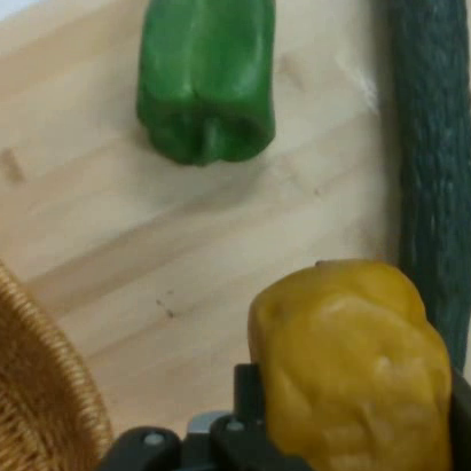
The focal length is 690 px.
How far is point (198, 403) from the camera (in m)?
0.319
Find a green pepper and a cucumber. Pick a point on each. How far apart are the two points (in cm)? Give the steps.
Green pepper: at (205, 75), depth ≈ 28.9 cm
Cucumber: at (432, 161), depth ≈ 30.9 cm
Gap across the image ≈ 10.5 cm
Depth gap = 30.9 - 28.9 = 2.0 cm
Straight-line distance = √(gap across the image² + depth gap²) = √(10.5² + 2.0²) = 10.7 cm
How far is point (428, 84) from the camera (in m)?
0.311
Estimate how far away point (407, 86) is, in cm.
31.7
